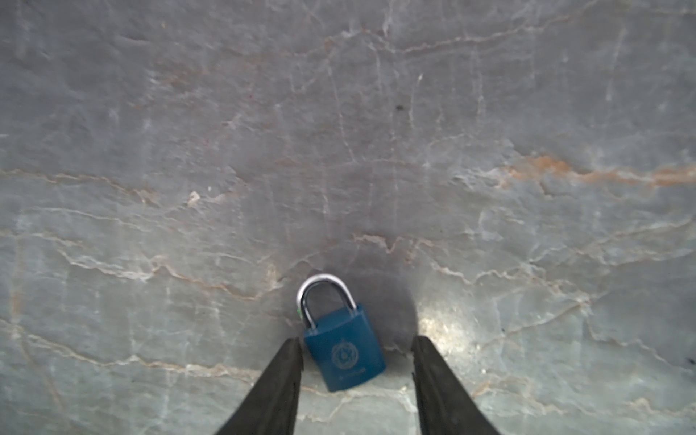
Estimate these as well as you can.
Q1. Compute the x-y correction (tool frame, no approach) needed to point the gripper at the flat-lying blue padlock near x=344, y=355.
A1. 0.2 cm left; 0.3 cm up

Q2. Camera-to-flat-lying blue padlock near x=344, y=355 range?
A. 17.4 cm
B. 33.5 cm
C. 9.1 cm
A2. C

